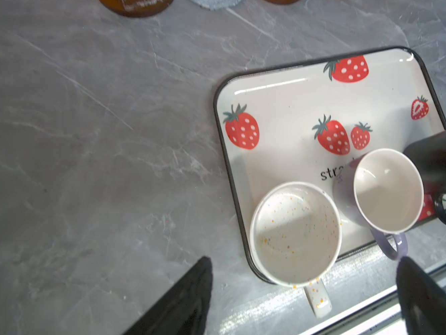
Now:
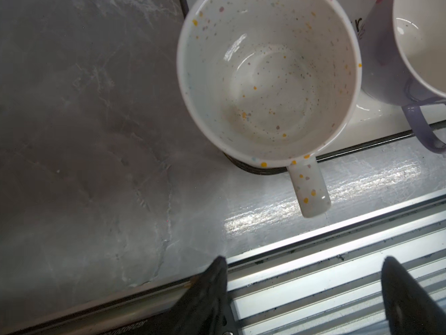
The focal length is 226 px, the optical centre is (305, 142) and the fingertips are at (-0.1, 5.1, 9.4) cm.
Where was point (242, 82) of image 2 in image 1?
[264, 218]
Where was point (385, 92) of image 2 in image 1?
[356, 219]
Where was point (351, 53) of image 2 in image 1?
[335, 217]
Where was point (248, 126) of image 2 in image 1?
[268, 248]
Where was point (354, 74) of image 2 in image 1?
[338, 229]
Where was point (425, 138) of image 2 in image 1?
[385, 248]
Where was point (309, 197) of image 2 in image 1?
[319, 304]
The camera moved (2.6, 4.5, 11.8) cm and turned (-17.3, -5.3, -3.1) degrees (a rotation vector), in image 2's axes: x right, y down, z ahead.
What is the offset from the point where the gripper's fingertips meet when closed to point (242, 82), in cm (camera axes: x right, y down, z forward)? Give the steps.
Match in image 1: (264, 218)
Lens distortion: small, but non-square pixels can throw off triangulation
Depth ≈ 19.3 cm
Right of the camera ≈ -5.4 cm
Down from the camera ≈ -4.8 cm
Offset = (right, down, depth) - fingertips = (-5.4, -4.8, 19.3) - (-0.1, 5.1, 9.4) = (-5.3, -9.9, 9.9) cm
Between the fingers? no
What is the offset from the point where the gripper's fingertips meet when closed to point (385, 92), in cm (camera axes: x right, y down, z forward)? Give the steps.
Match in image 1: (356, 219)
Lens distortion: small, but non-square pixels can throw off triangulation
Depth ≈ 17.5 cm
Right of the camera ≈ 6.2 cm
Down from the camera ≈ -3.6 cm
Offset = (right, down, depth) - fingertips = (6.2, -3.6, 17.5) - (-0.1, 5.1, 9.4) = (6.3, -8.7, 8.1) cm
Between the fingers? no
